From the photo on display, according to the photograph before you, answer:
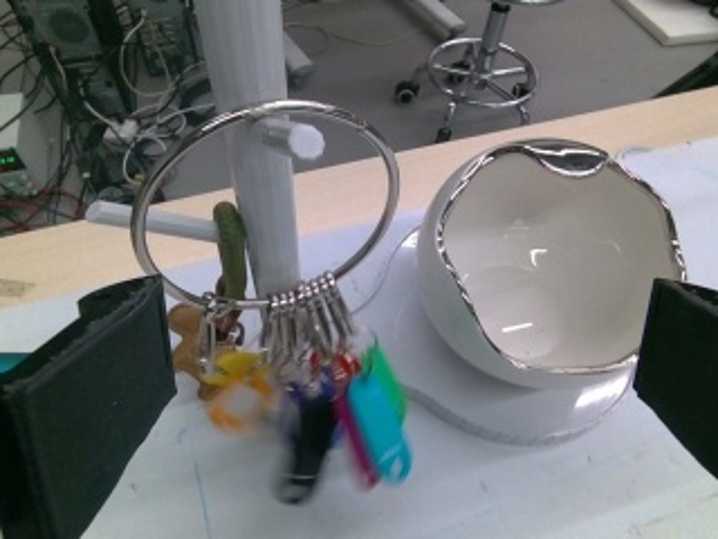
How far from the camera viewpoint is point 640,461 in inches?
10.94

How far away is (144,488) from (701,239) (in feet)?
1.385

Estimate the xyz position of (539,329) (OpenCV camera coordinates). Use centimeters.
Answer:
(11.2, 3.7, 30.3)

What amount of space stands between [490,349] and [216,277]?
18.9cm

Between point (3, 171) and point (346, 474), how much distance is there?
1.222 metres

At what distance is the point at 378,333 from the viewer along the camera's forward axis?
29.9cm

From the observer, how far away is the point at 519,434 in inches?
10.62

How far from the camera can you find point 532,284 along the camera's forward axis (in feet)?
1.019

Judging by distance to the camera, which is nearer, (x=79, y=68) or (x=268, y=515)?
(x=268, y=515)

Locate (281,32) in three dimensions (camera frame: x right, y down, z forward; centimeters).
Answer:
(-2.0, -6.1, 12.4)

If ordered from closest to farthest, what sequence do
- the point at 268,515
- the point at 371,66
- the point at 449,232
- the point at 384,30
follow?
the point at 268,515 → the point at 449,232 → the point at 371,66 → the point at 384,30

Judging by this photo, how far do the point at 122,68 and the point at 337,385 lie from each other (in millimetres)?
1424

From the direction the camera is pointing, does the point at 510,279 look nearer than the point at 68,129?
Yes

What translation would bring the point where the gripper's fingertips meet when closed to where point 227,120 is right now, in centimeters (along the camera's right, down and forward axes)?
(-4.4, -4.8, 1.9)

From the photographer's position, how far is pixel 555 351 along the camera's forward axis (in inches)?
11.53

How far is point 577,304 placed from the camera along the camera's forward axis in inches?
11.71

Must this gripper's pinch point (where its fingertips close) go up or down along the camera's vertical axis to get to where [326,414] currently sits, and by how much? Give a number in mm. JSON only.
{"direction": "down", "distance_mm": 53}

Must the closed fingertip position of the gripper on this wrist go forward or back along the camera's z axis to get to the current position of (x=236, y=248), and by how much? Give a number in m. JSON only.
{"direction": "forward", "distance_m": 0.057}

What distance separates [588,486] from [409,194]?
240 mm

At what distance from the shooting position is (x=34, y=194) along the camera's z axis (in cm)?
117.7

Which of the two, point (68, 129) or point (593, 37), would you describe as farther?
point (593, 37)

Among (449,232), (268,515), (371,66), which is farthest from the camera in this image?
(371,66)

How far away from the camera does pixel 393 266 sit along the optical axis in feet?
1.086

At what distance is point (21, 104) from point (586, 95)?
1.618 metres

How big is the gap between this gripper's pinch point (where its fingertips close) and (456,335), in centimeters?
14.7

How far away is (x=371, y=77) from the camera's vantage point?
5.098ft

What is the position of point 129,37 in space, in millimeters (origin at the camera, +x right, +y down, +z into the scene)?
(-623, -629, 1303)
